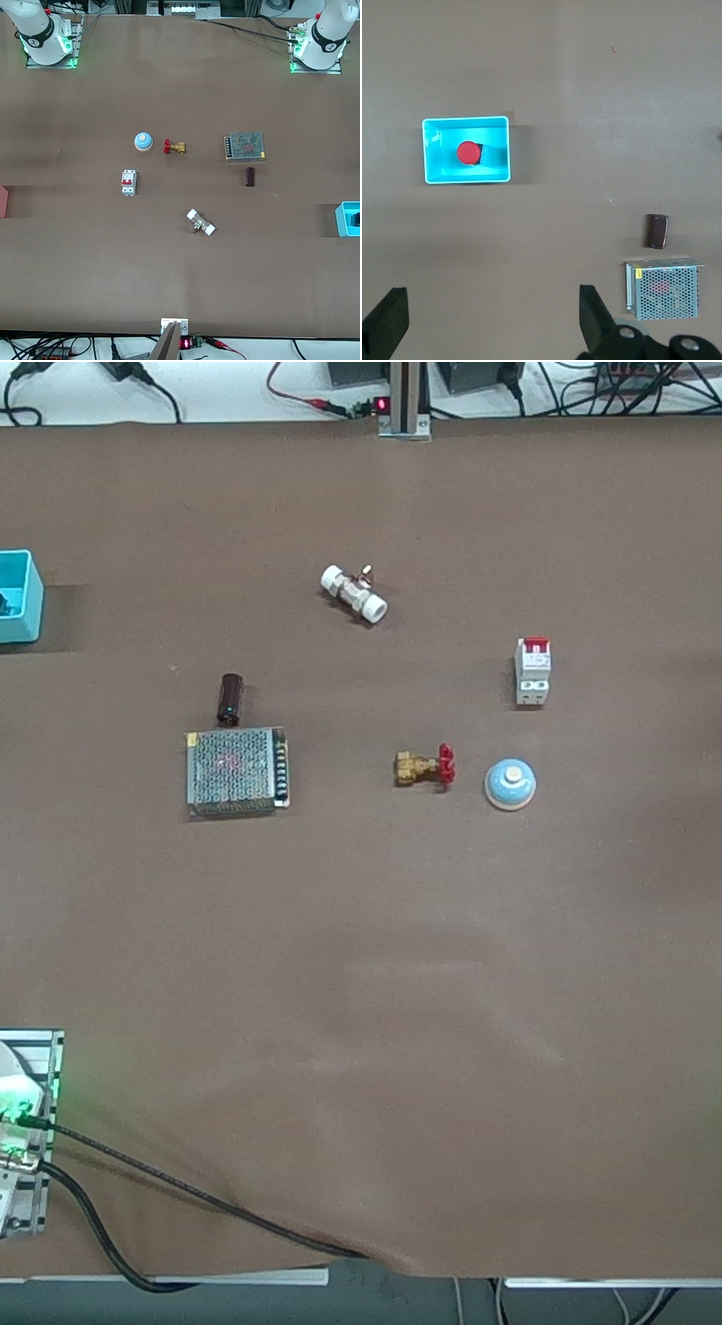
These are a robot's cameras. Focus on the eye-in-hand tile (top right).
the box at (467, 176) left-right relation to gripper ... Left.
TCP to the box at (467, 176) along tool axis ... 39 centimetres.
